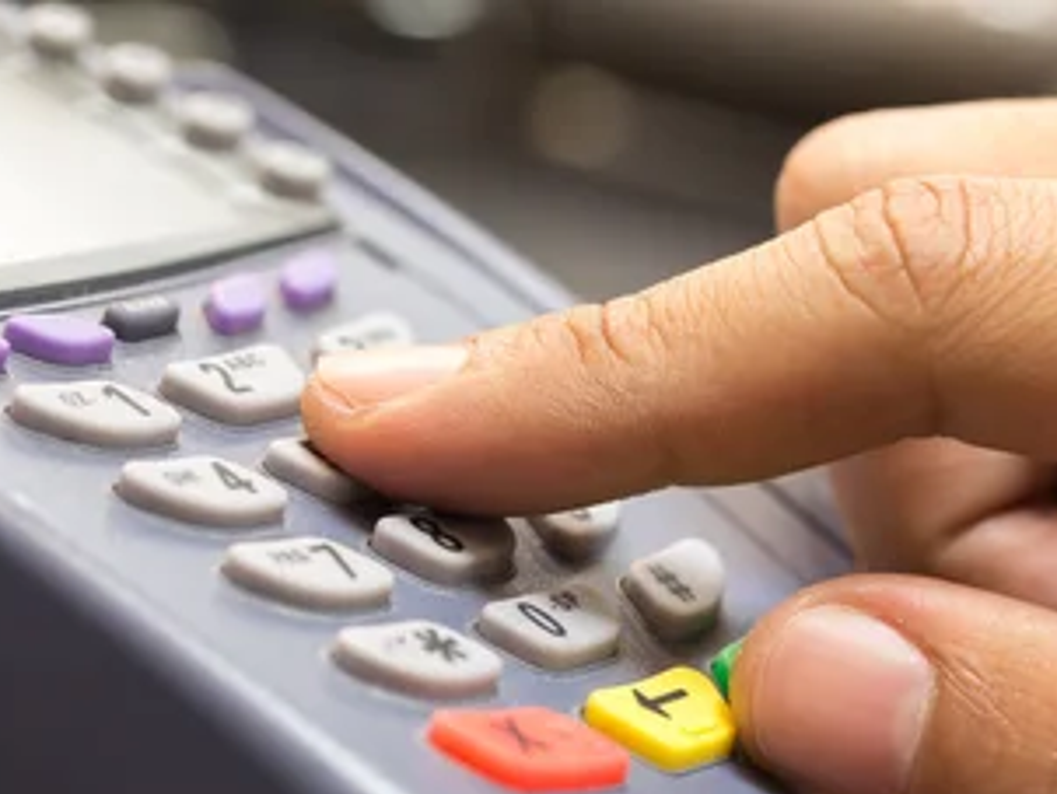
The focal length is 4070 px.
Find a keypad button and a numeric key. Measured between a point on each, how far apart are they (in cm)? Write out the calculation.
Keypad button: at (530, 750), depth: about 31.0 cm
Numeric key: at (96, 414), depth: about 32.8 cm
Difference in the image plane: about 4.5 cm
Depth difference = 32.8 - 31.0 = 1.8 cm
Distance = sqrt(difference in the image plane^2 + depth difference^2) = sqrt(4.5^2 + 1.8^2) = 4.8 cm
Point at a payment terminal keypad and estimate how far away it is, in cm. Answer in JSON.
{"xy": [355, 540], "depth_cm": 33.5}
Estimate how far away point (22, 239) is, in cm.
36.0
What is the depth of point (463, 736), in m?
0.307
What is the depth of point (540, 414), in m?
0.338
